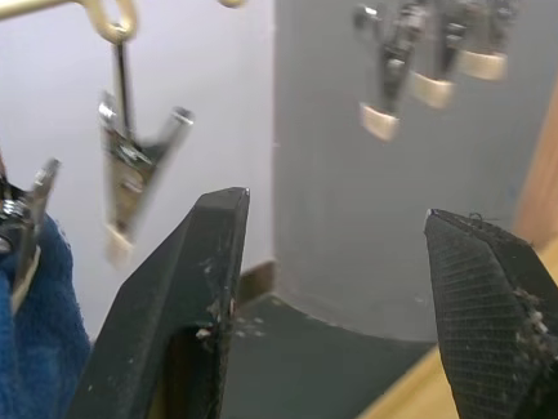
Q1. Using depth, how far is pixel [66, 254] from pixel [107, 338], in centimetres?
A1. around 9.4 cm

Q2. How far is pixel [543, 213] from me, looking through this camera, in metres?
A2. around 0.489 m

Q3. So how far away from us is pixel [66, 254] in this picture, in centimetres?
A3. around 15.0 cm

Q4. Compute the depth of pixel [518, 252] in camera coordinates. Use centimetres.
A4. around 7.8 cm

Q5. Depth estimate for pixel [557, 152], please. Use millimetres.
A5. around 450 mm

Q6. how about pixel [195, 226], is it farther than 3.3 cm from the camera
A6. yep

